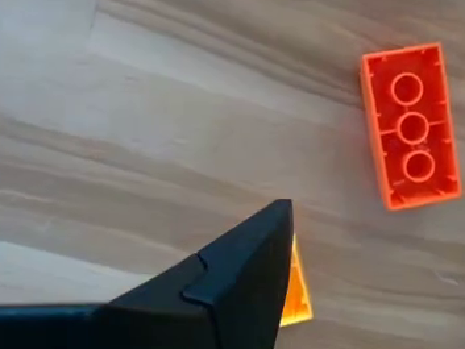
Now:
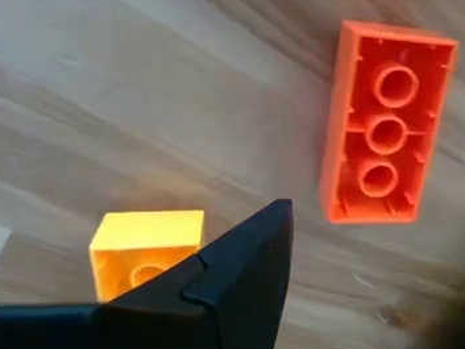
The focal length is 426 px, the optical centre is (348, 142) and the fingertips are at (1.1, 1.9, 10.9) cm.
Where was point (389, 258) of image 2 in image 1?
[462, 252]
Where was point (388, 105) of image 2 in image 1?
[405, 104]
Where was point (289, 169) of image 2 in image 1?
[353, 185]
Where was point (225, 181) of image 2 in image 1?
[307, 207]
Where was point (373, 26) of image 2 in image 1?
[377, 52]
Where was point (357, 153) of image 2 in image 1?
[395, 149]
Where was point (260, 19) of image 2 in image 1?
[304, 79]
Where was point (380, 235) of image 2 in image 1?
[443, 228]
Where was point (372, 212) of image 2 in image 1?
[424, 196]
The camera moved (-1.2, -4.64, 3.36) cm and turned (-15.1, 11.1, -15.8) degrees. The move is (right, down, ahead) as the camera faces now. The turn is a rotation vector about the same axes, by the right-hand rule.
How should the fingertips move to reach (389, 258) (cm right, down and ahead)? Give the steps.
In image 1: (462, 252)
Lens distortion: small
Without the rotation = (462, 252) rotated by (15.1, -11.1, 15.8) degrees = (358, 151)
Shift in y = 151 − 258 = -107 px
Pixels from centre = 151 − 142 = 9 px
Depth = (focal length × move down − pixels from centre × move ahead) ÷ shift = (426 × (-4.64) − 9 × 3.36) ÷ (-107) = (-1976.64 − 30.24) ÷ (-107) = -2006.88 ÷ (-107) = 18.8 cm
Right of the camera = (x − centre x) × depth ÷ focal length = (389 − 348) × 18.8 ÷ 426 = 1.8 cm
Down from the camera = (y − centre y) × depth ÷ focal length = (258 − 142) × 18.8 ÷ 426 = 5.1 cm
Offset = (right, down, depth) − fingertips = (1.8, 5.1, 18.8) − (1.1, 1.9, 10.9) = (0.7, 3.2, 7.9) cm
Between the fingers? no
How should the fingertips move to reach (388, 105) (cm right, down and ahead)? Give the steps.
In image 1: (405, 104)
Lens distortion: small
Without the rotation = (405, 104) rotated by (15.1, -11.1, 15.8) degrees = (348, -6)
Shift in y = -6 − 105 = -111 px
Pixels from centre = -6 − 142 = -148 px
Depth = (focal length × move down − pixels from centre × move ahead) ÷ shift = (426 × (-4.64) − (-148) × 3.36) ÷ (-111) = (-1976.64 − (-497.28)) ÷ (-111) = -1479.36 ÷ (-111) = 13.3 cm
Right of the camera = (x − centre x) × depth ÷ focal length = (388 − 348) × 13.3 ÷ 426 = 1.2 cm
Down from the camera = (y − centre y) × depth ÷ focal length = (105 − 142) × 13.3 ÷ 426 = -1.2 cm
Offset = (right, down, depth) − fingertips = (1.2, -1.2, 13.3) − (1.1, 1.9, 10.9) = (0.1, -3.1, 2.4) cm
Between the fingers? no
